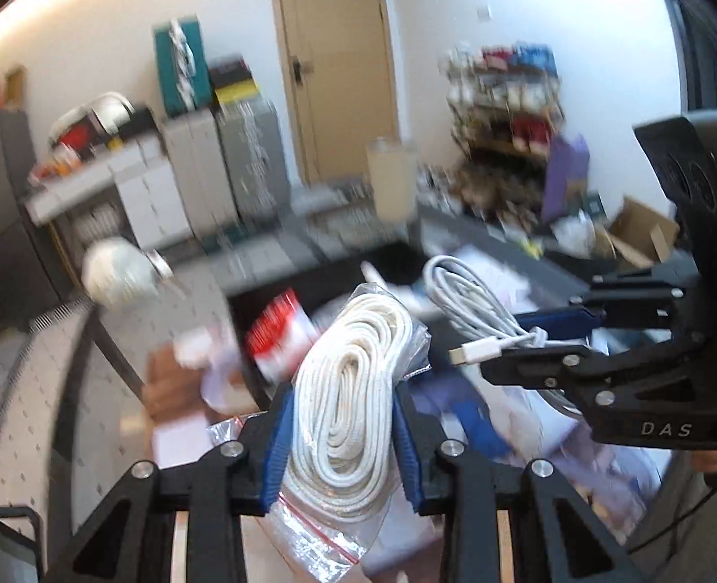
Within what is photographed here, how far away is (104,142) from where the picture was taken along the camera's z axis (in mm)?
1121

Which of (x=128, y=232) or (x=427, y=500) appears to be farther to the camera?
(x=128, y=232)

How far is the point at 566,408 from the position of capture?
0.468 feet

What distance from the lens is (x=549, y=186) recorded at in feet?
3.85

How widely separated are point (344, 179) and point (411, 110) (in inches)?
32.62

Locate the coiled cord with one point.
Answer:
[345,394]

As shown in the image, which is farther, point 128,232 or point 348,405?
point 128,232

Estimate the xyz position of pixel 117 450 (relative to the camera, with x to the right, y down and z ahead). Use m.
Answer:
(-0.678, 0.438, 0.575)

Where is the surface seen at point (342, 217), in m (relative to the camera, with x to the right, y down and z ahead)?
(-0.075, -0.354, 1.439)

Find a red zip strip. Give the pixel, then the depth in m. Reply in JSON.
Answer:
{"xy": [316, 530], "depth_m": 0.090}

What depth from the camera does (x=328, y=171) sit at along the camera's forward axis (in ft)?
7.59

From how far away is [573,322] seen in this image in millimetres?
134

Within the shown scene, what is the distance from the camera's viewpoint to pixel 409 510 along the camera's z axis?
155 millimetres

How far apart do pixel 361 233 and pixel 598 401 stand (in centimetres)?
131.0

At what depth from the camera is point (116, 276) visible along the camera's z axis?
344 mm

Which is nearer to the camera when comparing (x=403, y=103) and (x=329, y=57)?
(x=329, y=57)

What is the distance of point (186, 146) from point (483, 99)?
1.59 meters

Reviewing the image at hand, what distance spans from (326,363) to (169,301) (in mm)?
1348

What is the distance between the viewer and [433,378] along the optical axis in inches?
9.56
